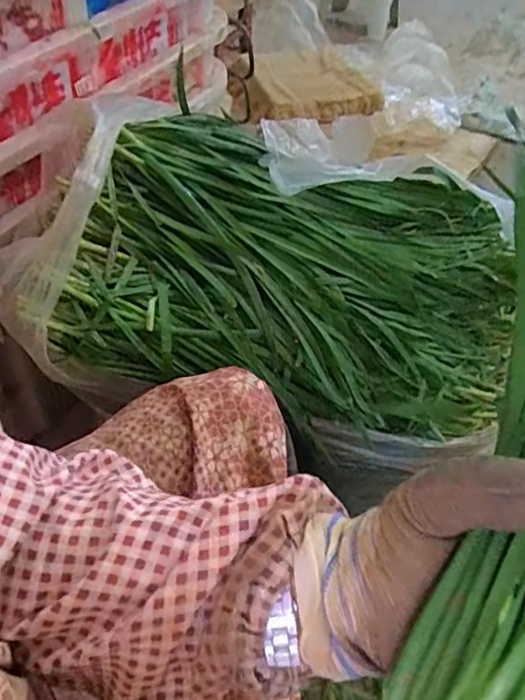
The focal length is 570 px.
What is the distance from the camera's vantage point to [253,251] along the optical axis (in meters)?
0.576

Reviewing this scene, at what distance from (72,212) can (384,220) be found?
333 mm

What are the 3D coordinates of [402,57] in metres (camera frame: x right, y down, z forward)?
(0.414, -0.863, 1.698)

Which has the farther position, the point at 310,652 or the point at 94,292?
the point at 94,292

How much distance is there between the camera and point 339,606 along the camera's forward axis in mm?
232

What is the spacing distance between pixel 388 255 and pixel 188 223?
22.1cm

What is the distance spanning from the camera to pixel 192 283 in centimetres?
56.1

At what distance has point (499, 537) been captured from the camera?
197 millimetres

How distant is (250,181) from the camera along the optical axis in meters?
0.588

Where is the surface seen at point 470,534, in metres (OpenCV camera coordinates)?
(0.075, 0.066, 0.204)

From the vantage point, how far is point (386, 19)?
6.644 ft

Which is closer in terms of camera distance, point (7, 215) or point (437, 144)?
point (7, 215)

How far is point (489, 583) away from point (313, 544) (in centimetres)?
7.8

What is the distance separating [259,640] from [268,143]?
42.4cm

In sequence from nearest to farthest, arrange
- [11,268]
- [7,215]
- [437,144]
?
[11,268]
[7,215]
[437,144]

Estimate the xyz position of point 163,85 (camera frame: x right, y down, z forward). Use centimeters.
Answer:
(-13.7, -36.7, 80.3)

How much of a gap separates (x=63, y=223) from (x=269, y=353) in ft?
0.730

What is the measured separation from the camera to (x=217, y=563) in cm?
24.6

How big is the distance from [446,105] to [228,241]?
125.8 cm

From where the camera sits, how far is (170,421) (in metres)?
0.466

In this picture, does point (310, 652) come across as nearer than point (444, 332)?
Yes

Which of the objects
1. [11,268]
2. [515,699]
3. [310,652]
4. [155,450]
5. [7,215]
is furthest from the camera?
[7,215]

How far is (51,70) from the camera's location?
61.6 centimetres
